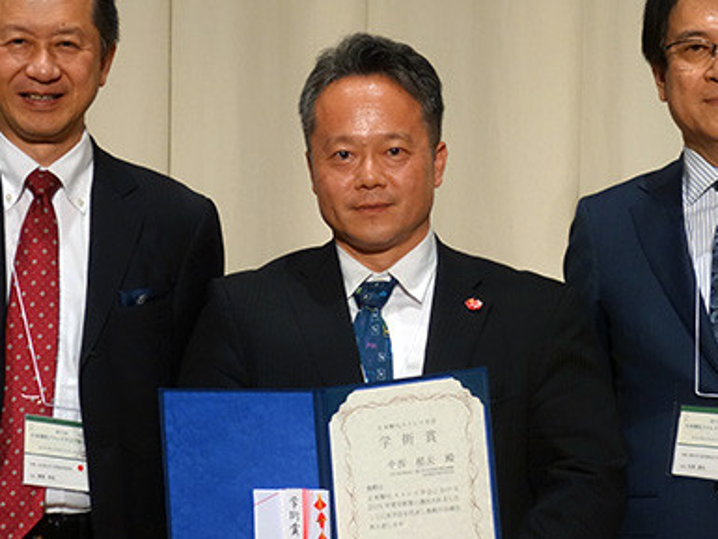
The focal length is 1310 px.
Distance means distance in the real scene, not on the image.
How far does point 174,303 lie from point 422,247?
45cm

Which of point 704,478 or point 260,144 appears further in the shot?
point 260,144

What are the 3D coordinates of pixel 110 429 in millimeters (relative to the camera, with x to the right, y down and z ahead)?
(-380, 246, 2002)

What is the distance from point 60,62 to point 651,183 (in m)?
0.99

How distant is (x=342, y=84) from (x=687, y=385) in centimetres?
71

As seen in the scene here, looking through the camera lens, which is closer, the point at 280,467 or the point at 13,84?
the point at 280,467

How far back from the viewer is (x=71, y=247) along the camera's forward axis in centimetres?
210

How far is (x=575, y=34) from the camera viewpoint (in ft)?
10.3

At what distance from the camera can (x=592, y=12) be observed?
3.17 m

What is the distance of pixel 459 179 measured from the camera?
10.4 ft

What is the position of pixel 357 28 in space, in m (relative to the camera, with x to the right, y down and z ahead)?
(0.00, -0.58, 3.17)

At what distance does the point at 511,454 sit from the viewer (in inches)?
73.0

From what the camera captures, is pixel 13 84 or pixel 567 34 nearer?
pixel 13 84

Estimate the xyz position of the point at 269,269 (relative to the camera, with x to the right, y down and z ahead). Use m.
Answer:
(-0.14, 0.00, 2.01)

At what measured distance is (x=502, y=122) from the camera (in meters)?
3.16

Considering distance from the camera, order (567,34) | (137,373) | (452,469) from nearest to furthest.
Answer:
1. (452,469)
2. (137,373)
3. (567,34)

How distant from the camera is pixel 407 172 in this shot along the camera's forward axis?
6.33 ft

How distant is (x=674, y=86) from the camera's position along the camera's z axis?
2146mm

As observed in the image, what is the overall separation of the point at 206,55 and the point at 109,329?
1.29 m

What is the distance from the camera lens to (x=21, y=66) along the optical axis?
2071 millimetres

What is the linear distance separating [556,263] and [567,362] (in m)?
1.27

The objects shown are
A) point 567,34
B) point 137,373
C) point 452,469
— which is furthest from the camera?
point 567,34

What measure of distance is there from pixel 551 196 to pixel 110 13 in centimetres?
131
